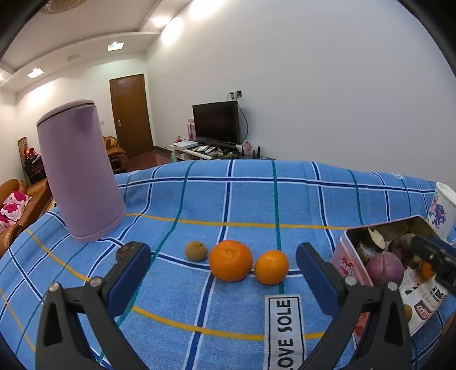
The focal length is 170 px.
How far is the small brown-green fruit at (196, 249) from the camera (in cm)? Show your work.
Physical size ≈ 2.7 cm
Opposite edges: (196, 240), (196, 262)
Size in pixels = 262 − 240 = 22 px
Depth = focal length × physical size / size in pixels = 170 × 2.7 / 22 = 20.9 cm
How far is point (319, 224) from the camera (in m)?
0.233
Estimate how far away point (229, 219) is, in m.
0.262
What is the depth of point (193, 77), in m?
2.022
